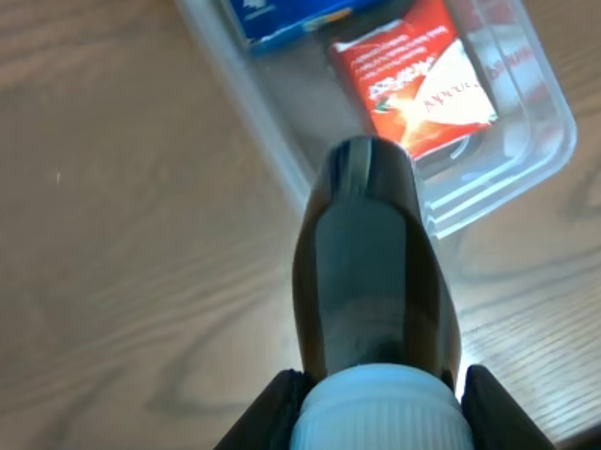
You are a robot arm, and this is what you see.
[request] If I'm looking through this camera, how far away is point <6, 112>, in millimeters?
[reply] 326
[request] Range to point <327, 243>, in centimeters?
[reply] 11.0
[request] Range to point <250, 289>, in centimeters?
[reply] 33.0
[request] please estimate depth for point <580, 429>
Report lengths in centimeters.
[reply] 32.8
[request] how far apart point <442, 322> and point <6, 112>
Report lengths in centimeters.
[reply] 32.2
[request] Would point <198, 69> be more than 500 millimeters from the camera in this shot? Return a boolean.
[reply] False
